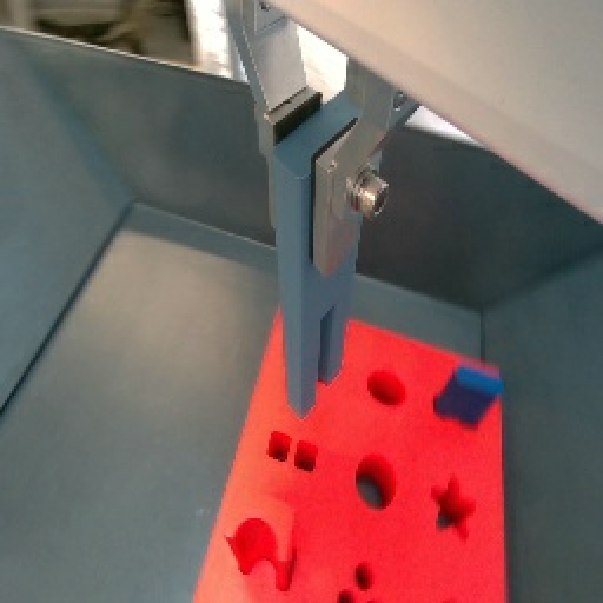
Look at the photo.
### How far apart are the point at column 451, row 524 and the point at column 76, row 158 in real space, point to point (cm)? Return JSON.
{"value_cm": 52.9}

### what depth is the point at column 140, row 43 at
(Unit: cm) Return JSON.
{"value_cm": 173.8}

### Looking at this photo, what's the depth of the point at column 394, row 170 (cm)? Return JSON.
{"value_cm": 40.4}

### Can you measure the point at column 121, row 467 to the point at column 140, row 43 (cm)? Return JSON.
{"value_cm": 181.7}

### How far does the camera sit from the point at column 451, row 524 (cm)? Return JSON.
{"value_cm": 32.7}

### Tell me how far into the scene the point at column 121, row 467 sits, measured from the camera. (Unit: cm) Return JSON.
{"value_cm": 36.6}

